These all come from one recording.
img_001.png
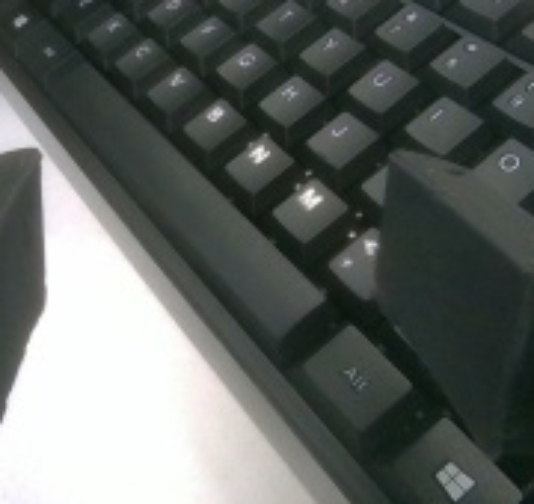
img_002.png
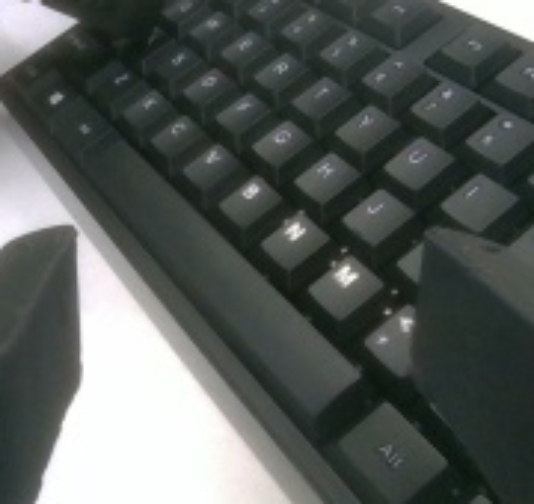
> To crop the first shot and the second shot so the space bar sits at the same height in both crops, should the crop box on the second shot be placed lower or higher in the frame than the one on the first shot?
lower
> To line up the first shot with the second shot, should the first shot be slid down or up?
down
